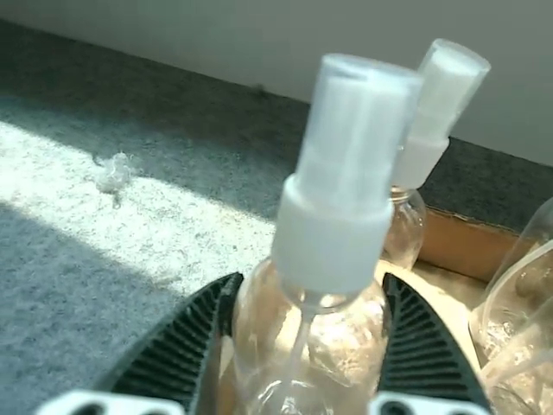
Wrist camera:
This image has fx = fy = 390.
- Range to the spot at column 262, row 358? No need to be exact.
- 94 mm
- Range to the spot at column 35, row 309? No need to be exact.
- 211 mm
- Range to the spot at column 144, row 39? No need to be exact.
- 401 mm
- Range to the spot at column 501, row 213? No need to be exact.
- 273 mm
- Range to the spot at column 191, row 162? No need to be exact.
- 300 mm
